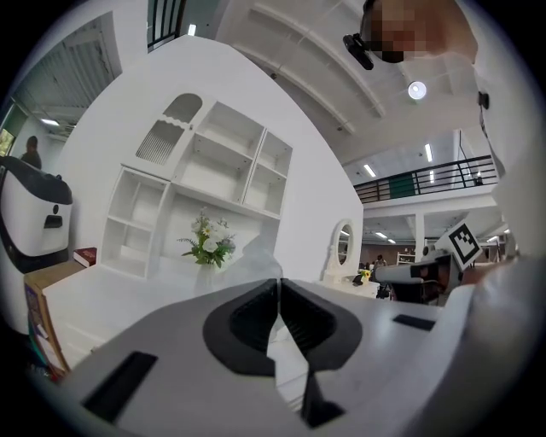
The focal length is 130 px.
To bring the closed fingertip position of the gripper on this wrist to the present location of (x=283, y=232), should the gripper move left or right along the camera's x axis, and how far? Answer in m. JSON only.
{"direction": "right", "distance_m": 0.059}

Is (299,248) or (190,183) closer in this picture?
(190,183)

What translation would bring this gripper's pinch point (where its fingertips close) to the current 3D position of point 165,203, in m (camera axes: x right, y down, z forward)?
(-0.568, -0.125, 0.420)

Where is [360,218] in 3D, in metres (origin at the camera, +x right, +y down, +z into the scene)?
(1.544, 0.021, 2.120)

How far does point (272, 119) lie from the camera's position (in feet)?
3.924

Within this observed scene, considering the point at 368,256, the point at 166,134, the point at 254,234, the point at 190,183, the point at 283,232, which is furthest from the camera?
the point at 368,256

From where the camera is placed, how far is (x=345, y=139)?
4.922 m

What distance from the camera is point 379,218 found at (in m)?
3.657

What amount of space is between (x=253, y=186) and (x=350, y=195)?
1672 mm

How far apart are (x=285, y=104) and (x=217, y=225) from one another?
5.865 ft

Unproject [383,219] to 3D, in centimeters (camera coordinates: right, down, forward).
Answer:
(374.2, 6.9, 374.1)

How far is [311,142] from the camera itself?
1.517 metres

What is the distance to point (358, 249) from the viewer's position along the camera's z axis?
2.015 meters

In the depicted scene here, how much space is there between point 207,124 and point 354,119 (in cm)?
577.5

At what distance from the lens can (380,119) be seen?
340.9 centimetres

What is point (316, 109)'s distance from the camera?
3888 millimetres

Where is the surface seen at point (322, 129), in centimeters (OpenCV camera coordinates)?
(194.4, -376.6, 467.6)

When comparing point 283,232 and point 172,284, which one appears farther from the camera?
point 283,232

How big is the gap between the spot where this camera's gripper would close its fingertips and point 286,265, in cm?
111.2

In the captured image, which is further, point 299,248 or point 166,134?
point 299,248

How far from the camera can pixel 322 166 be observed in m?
1.568

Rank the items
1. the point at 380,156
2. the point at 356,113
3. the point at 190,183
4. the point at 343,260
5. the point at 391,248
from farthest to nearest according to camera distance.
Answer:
the point at 391,248, the point at 380,156, the point at 356,113, the point at 343,260, the point at 190,183

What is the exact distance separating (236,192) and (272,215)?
0.297 m

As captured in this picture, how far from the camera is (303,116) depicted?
59.50 inches

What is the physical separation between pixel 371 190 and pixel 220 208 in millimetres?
4918

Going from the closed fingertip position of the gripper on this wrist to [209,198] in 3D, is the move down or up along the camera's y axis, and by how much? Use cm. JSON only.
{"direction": "up", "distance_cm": 16.6}

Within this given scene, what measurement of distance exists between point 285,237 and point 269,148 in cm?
81.2
